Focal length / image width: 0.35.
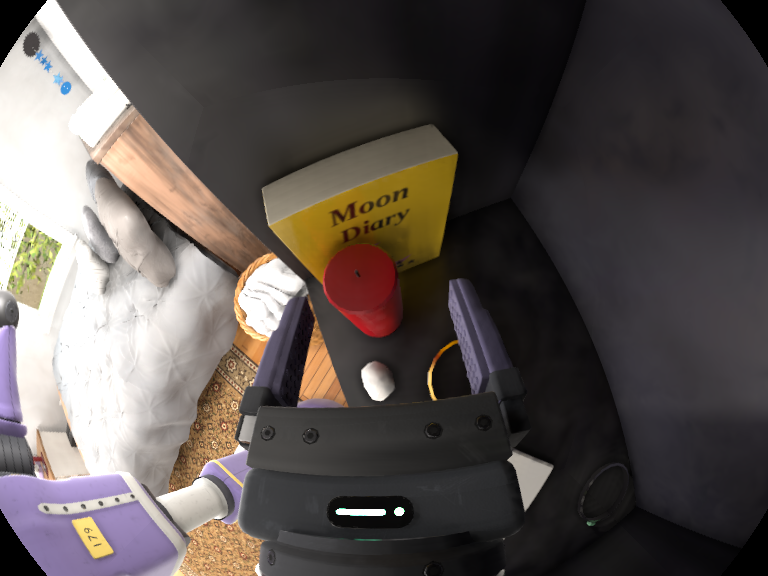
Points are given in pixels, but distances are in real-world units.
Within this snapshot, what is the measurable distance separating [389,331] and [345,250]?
85 mm

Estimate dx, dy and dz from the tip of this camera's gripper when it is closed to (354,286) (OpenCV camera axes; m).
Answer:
(-0.013, -0.007, 0.011)

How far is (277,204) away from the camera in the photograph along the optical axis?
4.67 inches

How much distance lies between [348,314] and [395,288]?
1.12 inches

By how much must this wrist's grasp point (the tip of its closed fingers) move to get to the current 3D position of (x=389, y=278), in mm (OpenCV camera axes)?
(6, -11, 10)

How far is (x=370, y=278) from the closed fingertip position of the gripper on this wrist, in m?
0.017

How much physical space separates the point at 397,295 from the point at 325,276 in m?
0.042

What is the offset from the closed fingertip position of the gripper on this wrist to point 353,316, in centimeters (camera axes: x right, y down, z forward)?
(-1.4, 0.9, 1.2)

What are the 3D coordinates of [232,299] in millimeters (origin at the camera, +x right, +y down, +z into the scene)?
(-717, 54, 1125)

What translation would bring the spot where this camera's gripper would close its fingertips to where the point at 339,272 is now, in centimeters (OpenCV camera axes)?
(-2.2, -1.5, 1.4)

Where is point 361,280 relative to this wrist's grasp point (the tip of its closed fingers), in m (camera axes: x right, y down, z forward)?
(-0.009, -0.010, 0.011)

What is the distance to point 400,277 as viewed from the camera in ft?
0.766

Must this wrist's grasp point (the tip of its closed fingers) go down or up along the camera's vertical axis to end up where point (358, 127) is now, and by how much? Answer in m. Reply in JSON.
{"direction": "up", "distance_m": 0.088}

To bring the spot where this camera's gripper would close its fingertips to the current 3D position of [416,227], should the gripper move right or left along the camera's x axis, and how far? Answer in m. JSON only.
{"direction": "right", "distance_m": 0.024}

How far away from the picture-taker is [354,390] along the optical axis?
0.679 feet

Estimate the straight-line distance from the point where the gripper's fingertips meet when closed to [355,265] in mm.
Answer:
27

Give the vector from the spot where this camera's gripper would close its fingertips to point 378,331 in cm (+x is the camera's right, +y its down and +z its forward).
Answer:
(-0.1, 2.5, 6.2)

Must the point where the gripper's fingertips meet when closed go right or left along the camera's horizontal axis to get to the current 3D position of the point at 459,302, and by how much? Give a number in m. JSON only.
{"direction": "right", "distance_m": 0.035}

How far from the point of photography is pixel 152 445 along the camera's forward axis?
84.8 cm

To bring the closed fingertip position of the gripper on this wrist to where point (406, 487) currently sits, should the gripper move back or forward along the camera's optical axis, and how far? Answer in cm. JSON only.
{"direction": "back", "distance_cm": 8.3}
